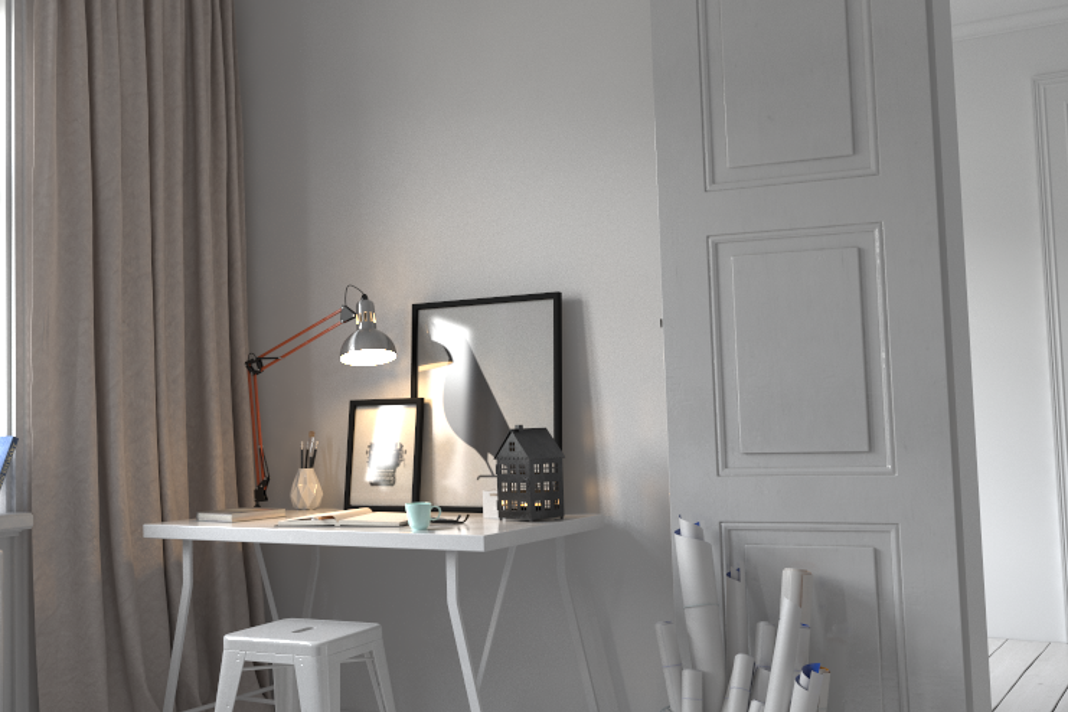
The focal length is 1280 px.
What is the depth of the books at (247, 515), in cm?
363.7
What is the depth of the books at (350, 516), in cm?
339.2
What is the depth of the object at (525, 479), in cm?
334.4
